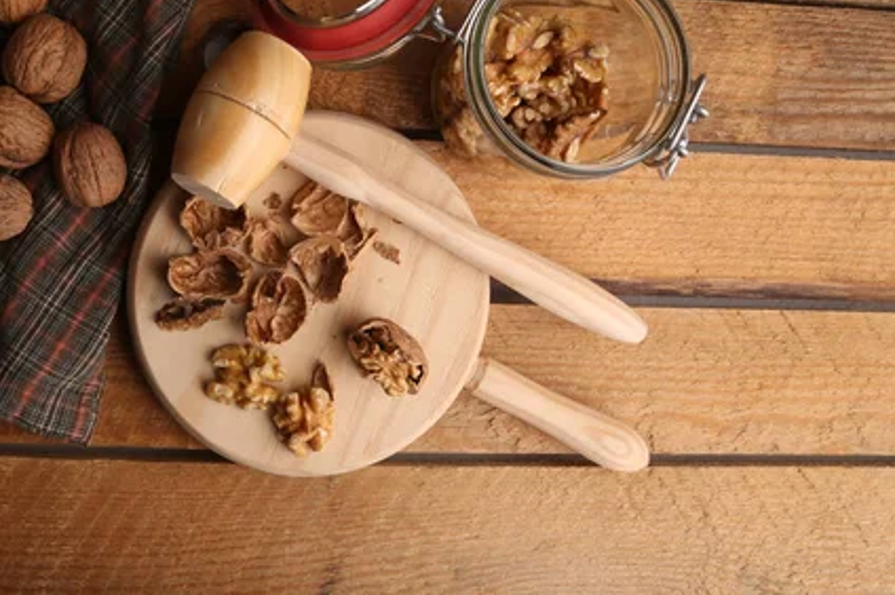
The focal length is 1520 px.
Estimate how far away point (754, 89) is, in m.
0.73
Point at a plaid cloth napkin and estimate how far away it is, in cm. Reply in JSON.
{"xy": [66, 250], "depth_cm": 68.7}
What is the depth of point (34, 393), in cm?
68.1
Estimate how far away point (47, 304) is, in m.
0.68
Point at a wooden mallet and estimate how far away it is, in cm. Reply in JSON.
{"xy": [271, 138], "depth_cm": 63.7}
